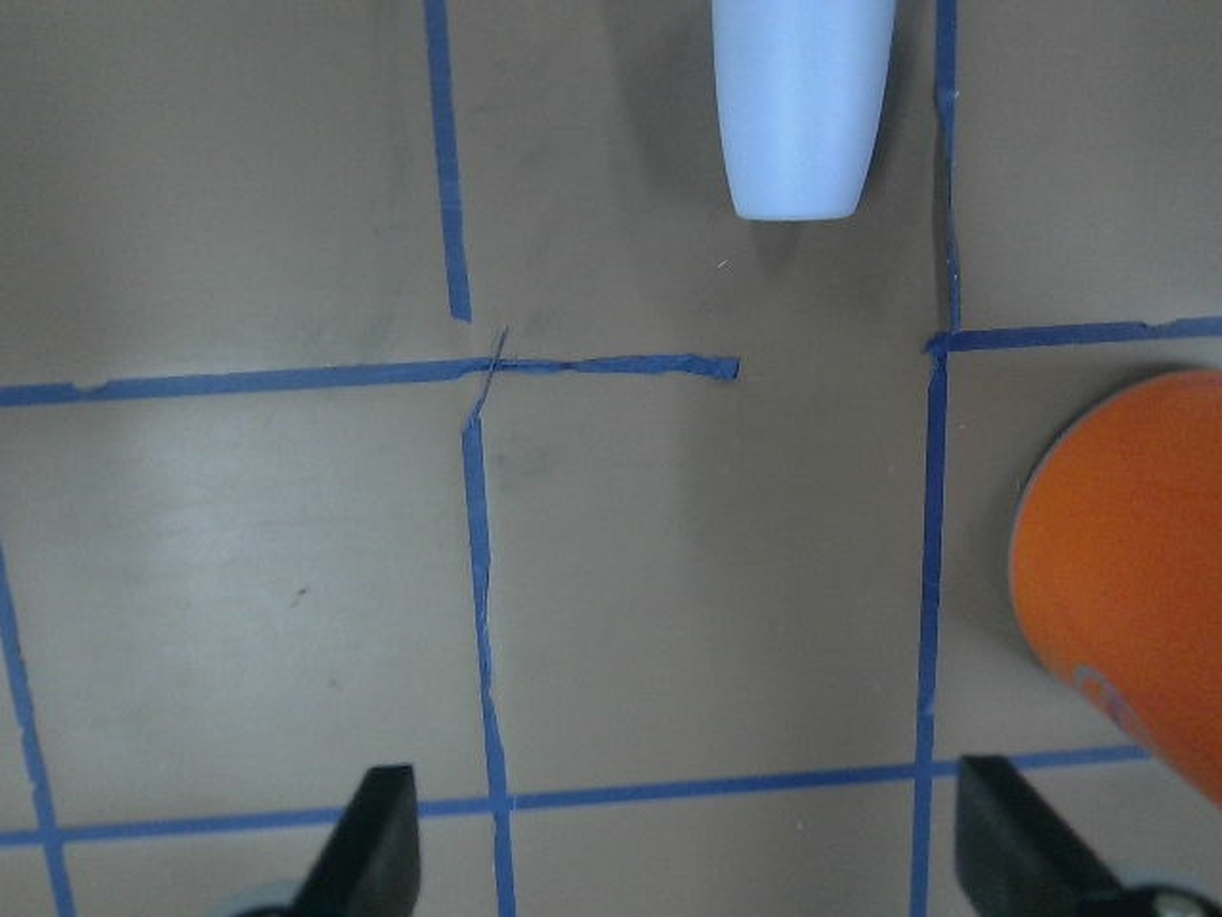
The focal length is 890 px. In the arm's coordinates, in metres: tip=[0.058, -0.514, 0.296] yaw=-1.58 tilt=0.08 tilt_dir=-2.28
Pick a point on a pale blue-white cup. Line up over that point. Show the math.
Pale blue-white cup: at (799, 62)
Going straight down, the gripper lands at: (609, 485)
Error right in the picture ≈ 0.077 m
Error up in the picture ≈ 0.185 m
Picture right, in the arm's axes = (cos(yaw), sin(yaw)) = (cos(-1.58), sin(-1.58)) = (-0.009, -1.000)
Picture up, in the arm's axes = (-sin(yaw), cos(yaw)) = (1.000, -0.009)
Move = error right × picture right + error up × picture up = 0.077 × (-0.009, -1.000) + 0.185 × (1.000, -0.009) = (0.184, -0.079) m
New position = tip + move = (0.058, -0.514) + (0.184, -0.079) = (0.242, -0.593) m
Distance to move = √(0.184² + (-0.079)²) = 0.200 m
Lined up before the move (within 0.02 m)? 0.200 ≥ 0.02, so no
